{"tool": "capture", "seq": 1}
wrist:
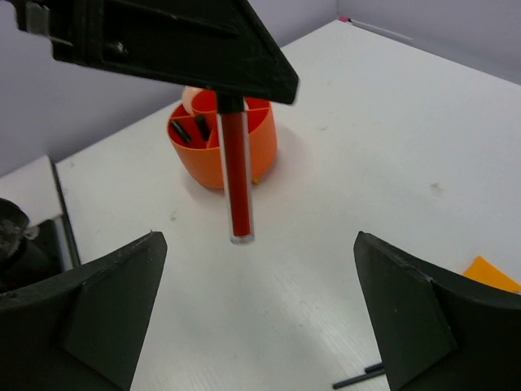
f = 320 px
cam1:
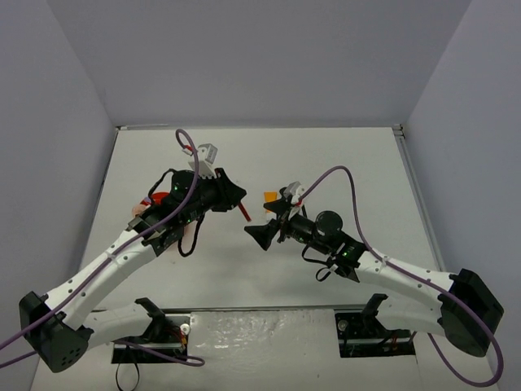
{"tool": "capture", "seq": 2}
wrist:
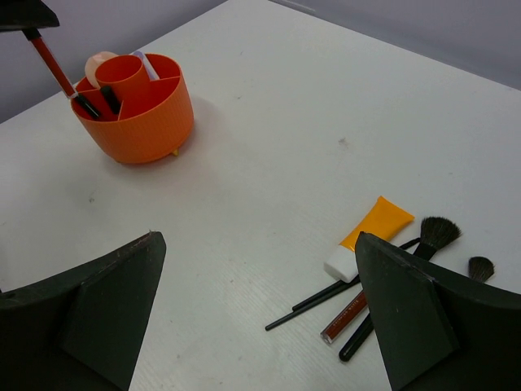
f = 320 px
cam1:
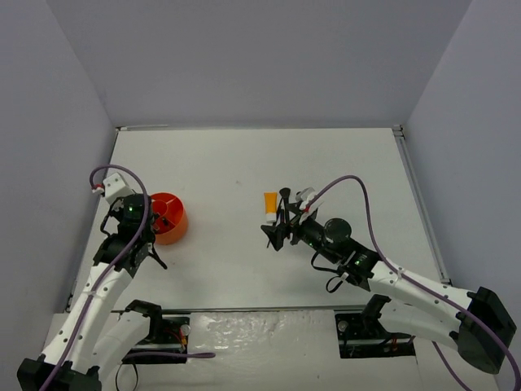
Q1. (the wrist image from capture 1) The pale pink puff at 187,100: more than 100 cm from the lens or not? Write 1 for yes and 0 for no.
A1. 0

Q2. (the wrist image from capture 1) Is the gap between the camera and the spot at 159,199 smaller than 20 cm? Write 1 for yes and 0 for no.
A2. 0

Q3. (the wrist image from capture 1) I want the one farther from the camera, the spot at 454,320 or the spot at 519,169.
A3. spot at 519,169

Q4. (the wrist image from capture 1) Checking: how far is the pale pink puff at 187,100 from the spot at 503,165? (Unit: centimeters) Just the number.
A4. 43.3

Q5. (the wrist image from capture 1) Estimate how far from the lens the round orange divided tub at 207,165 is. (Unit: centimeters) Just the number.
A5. 41.8

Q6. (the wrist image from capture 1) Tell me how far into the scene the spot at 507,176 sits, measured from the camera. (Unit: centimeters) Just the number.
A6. 39.6

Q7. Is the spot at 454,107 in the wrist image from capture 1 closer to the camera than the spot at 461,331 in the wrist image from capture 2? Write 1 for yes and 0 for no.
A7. 0

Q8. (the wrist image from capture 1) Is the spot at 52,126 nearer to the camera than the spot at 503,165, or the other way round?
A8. spot at 503,165

